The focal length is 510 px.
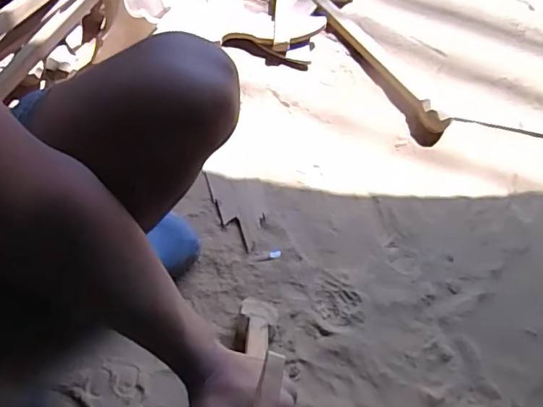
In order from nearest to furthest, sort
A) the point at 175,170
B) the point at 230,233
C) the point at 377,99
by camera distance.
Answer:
the point at 175,170, the point at 230,233, the point at 377,99

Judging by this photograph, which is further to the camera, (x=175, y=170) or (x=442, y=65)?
(x=442, y=65)

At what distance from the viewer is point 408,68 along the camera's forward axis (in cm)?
96.7

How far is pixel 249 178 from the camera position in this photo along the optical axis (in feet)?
2.80

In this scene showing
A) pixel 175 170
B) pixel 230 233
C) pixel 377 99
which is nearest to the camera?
pixel 175 170

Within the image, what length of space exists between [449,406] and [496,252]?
0.25 meters

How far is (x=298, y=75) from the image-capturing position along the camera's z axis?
94.6 centimetres

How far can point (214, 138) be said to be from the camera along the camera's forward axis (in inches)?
14.33

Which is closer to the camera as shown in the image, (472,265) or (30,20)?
(30,20)

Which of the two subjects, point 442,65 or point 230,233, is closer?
point 230,233

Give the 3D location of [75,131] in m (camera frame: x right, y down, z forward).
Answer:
(-0.148, -0.054, 0.368)

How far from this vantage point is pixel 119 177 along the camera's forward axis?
38.2cm

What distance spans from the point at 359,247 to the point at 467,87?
1.276 ft

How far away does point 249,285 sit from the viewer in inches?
31.27

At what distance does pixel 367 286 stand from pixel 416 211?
0.518 feet

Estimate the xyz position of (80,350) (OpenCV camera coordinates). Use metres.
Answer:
(-0.261, 0.197, 0.700)

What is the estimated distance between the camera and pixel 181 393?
71.7 centimetres

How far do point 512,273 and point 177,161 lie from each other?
0.68m

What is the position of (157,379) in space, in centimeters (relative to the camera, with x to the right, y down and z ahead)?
(-15.8, 23.6, 71.8)

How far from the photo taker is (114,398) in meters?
0.70

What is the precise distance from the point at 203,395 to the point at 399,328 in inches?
17.10

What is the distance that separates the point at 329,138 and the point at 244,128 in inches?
5.88

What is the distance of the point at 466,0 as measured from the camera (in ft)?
3.48
